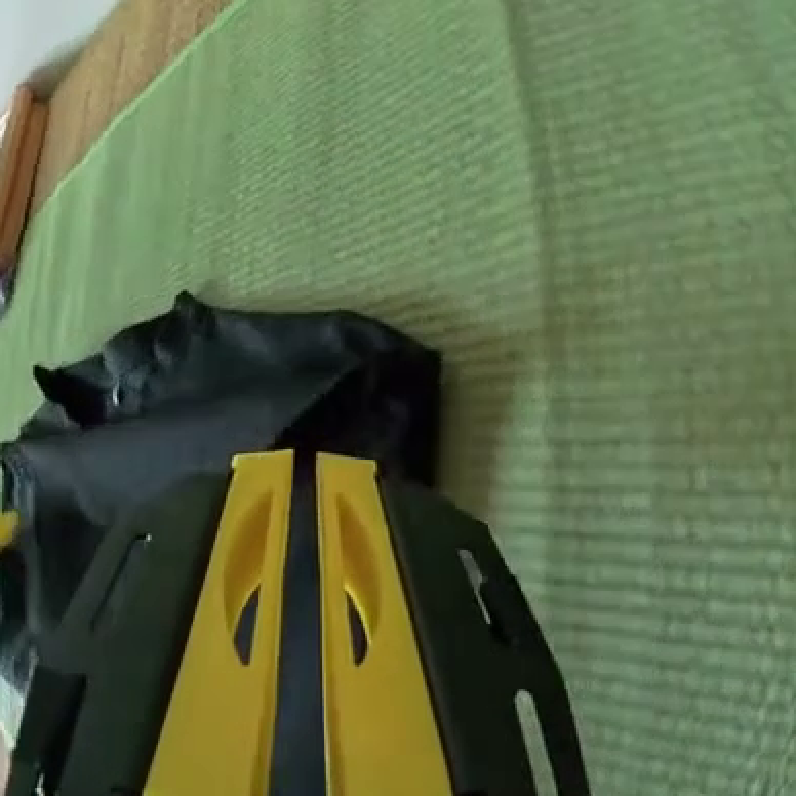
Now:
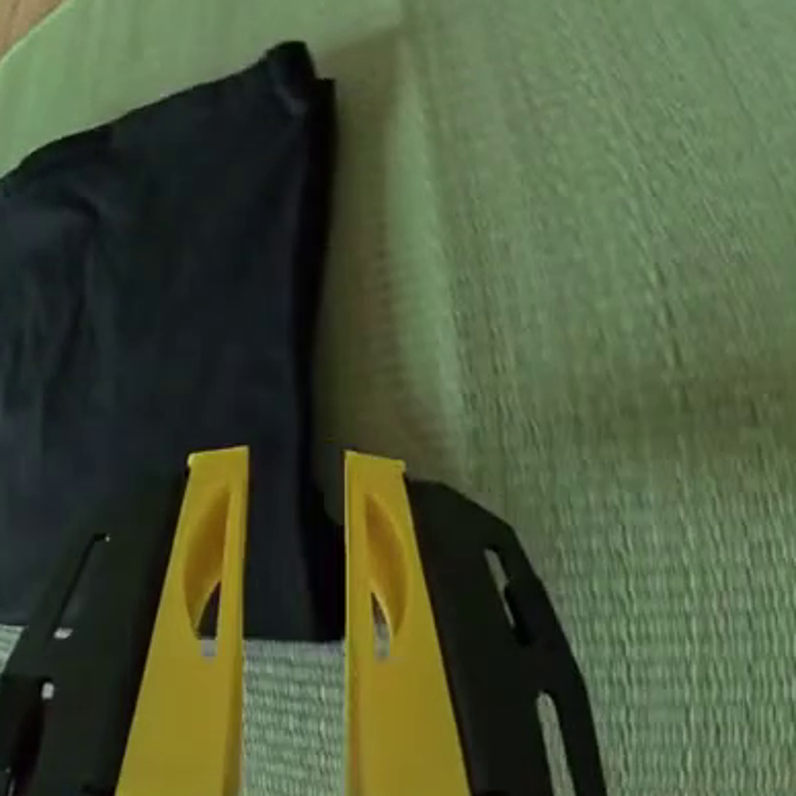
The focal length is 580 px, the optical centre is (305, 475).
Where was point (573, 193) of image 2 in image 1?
[651, 590]
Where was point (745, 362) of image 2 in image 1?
out of view
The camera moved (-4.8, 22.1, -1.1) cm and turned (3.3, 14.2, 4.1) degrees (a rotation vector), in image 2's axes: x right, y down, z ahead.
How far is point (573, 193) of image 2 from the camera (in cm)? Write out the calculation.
Same point in image 1: (651, 590)
Lens distortion: too large to triangulate
Depth: about 28.8 cm
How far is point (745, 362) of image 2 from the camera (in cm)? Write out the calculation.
Same point in image 1: out of view, so can't triangulate
Depth: about 23.6 cm
